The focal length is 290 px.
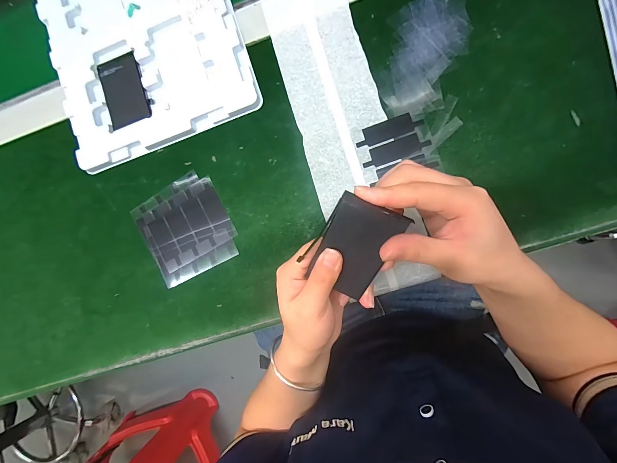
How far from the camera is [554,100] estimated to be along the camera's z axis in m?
0.28

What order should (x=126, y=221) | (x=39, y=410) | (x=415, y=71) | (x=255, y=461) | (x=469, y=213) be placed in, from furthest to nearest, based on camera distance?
(x=39, y=410), (x=126, y=221), (x=415, y=71), (x=255, y=461), (x=469, y=213)

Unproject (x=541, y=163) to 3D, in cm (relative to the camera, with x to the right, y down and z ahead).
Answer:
(22.2, -6.5, 27.9)

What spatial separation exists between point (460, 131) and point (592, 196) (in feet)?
0.43

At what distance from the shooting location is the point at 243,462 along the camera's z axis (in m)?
0.27

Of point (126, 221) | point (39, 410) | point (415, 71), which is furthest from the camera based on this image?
point (39, 410)

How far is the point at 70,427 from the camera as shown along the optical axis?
1134 millimetres

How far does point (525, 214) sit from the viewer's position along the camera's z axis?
27.9 cm

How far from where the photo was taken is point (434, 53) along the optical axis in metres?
0.29

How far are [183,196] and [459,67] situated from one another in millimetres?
317

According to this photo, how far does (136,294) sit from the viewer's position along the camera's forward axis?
33.0 cm

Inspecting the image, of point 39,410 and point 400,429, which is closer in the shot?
point 400,429

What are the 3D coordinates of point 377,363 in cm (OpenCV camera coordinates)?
(7.9, 15.0, 33.3)

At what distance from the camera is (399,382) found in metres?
0.29

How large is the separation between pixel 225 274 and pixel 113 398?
1.24 metres

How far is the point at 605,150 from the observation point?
0.27 metres

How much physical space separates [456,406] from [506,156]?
232 millimetres

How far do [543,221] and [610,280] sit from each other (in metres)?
0.98

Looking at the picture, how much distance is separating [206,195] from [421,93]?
25.1 cm

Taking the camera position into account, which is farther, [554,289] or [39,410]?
[39,410]

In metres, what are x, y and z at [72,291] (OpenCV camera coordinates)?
(-0.276, 0.070, 0.342)

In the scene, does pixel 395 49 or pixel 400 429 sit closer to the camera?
pixel 400 429

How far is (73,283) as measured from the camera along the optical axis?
0.34 m
